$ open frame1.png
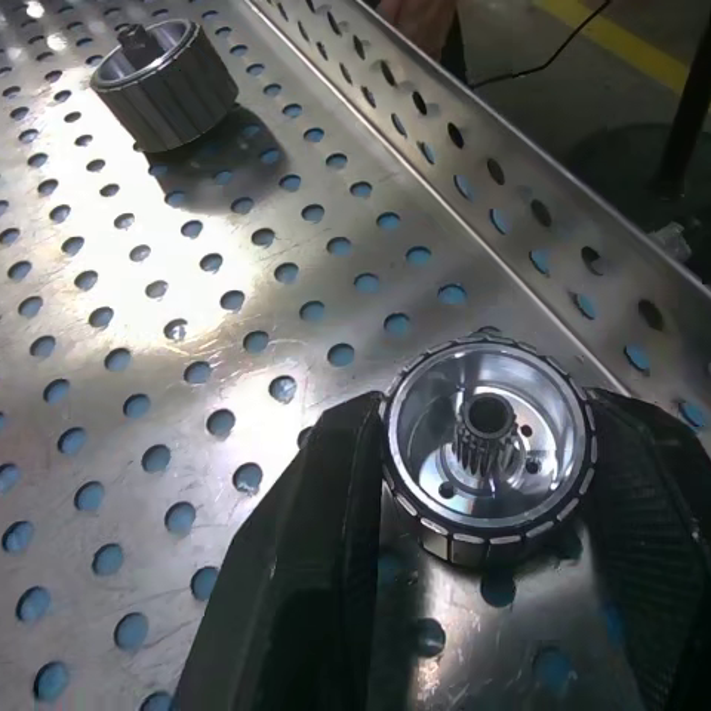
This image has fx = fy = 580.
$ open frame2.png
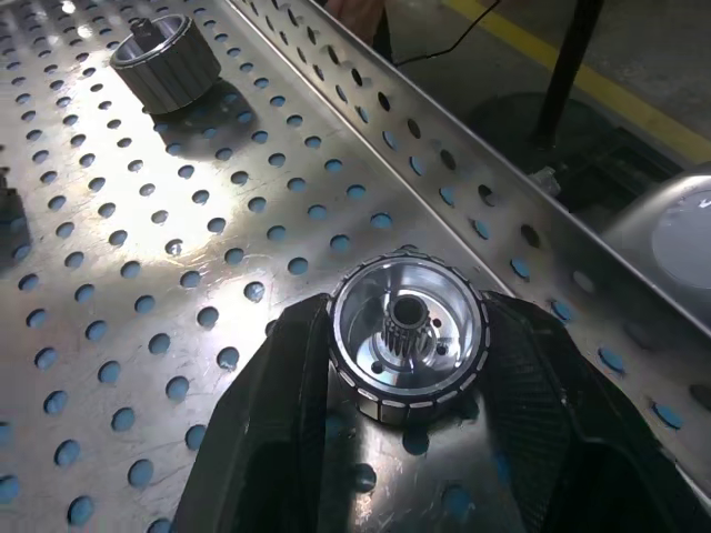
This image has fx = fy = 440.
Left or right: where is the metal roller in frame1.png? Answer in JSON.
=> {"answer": "left"}
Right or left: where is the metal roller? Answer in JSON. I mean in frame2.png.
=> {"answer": "left"}
